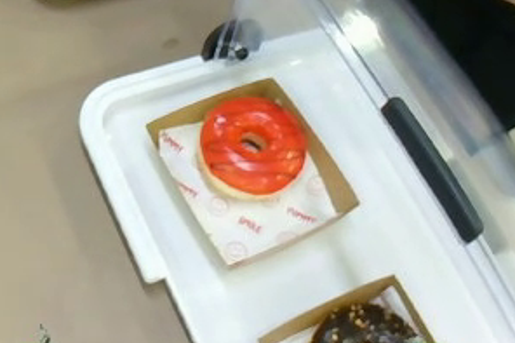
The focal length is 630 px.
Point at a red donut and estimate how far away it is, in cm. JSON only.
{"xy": [251, 140], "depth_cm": 52.2}
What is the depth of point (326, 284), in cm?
49.9
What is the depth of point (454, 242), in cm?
53.8
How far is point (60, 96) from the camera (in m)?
0.553
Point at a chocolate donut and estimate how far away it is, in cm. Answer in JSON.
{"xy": [371, 331], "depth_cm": 45.5}
